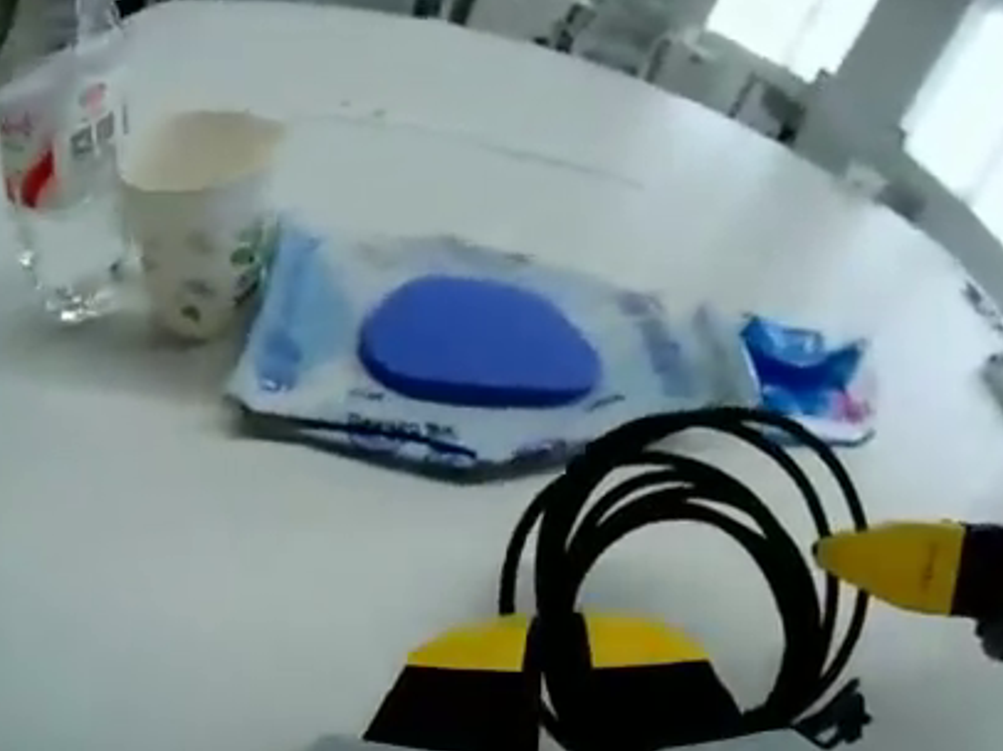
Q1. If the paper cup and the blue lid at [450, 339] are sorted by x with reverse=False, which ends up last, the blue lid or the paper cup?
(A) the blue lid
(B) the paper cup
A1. A

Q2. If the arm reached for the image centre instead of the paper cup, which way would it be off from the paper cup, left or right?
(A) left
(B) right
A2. B

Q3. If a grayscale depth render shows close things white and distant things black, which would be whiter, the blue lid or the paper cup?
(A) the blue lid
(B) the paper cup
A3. B

